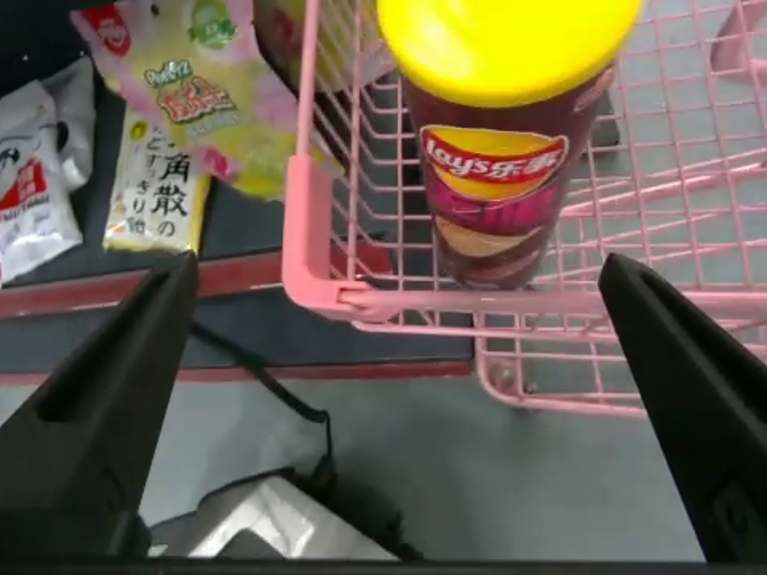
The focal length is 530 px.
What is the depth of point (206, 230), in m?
0.566
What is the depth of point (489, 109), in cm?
15.1
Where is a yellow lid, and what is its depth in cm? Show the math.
Pixel: (492, 53)
Edge pixels: (395, 53), (615, 53)
Size in the image = 615 - 395 = 220 px
Actual size ≈ 5.9 cm
Distance = focal length * actual size / size in the image = 530 * 5.9 / 220 = 14.2 cm
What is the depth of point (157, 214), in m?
0.570
